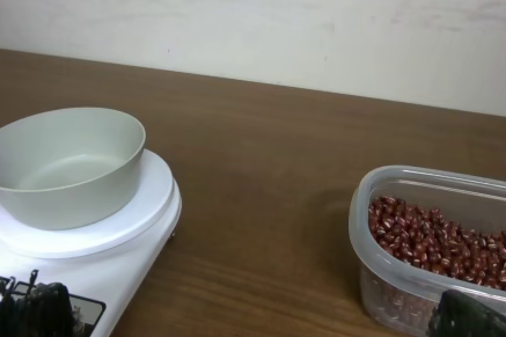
If a wipe transition reveals the image starting from the left edge, is the gripper revealed before or after the beans at pixel (469, 249)?
before

When listing objects in order starting from the image's right edge, does the beans at pixel (469, 249) come after or before the gripper?
before

